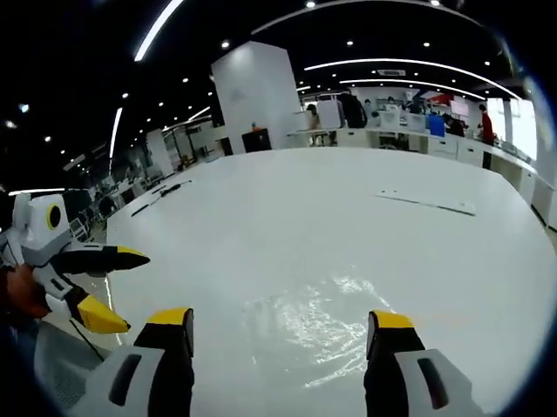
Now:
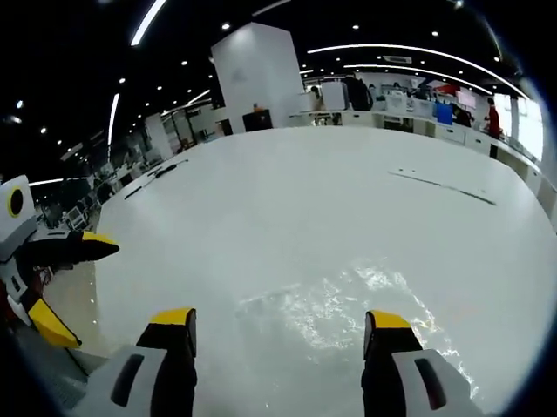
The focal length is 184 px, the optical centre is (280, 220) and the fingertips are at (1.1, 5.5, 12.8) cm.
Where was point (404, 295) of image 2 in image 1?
[372, 298]
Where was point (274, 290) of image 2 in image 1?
[271, 294]
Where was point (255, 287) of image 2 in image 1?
[256, 292]
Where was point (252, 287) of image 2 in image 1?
[253, 292]
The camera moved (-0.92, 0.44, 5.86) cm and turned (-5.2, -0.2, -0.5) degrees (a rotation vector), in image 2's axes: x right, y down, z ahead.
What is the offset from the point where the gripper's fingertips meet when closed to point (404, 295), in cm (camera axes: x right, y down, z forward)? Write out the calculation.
Same point in image 1: (372, 298)
Lens distortion: too large to triangulate
Depth by eye ≈ 13.8 cm
Right of the camera ≈ 12.2 cm
Down from the camera ≈ 7.3 cm
Offset = (right, down, depth) - fingertips = (12.2, 7.3, 13.8) - (1.1, 5.5, 12.8) = (11.1, 1.8, 1.0) cm
If I closed now, would that point be between the fingertips? no
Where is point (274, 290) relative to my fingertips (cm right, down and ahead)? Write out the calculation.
Same point in image 1: (271, 294)
Lens distortion: too large to triangulate
Depth by eye ≈ 18.0 cm
Right of the camera ≈ -0.6 cm
Down from the camera ≈ 7.2 cm
Offset = (right, down, depth) - fingertips = (-0.6, 7.2, 18.0) - (1.1, 5.5, 12.8) = (-1.7, 1.7, 5.2) cm
If I closed now, would that point be between the fingertips? no
